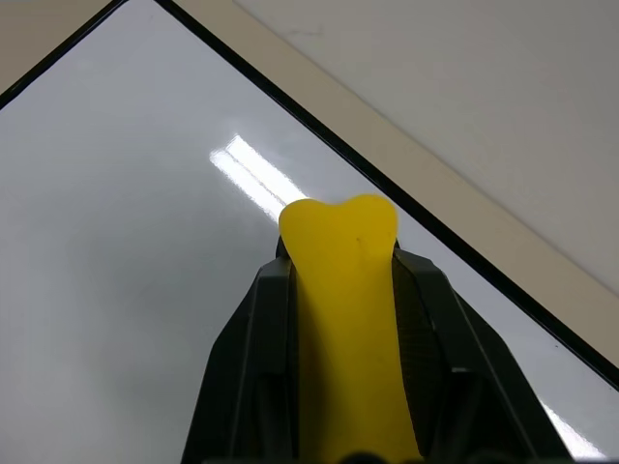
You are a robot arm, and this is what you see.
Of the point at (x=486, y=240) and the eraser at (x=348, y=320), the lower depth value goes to the eraser at (x=348, y=320).
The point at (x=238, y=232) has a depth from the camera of 0.130 m.
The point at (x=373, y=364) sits 0.084 m from the camera.
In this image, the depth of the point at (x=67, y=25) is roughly 0.152 m.
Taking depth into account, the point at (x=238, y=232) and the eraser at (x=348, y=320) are 0.057 m apart.
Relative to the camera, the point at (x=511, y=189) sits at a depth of 0.136 m.
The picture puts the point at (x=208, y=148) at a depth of 0.138 m.
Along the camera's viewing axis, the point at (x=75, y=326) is 0.124 m out.
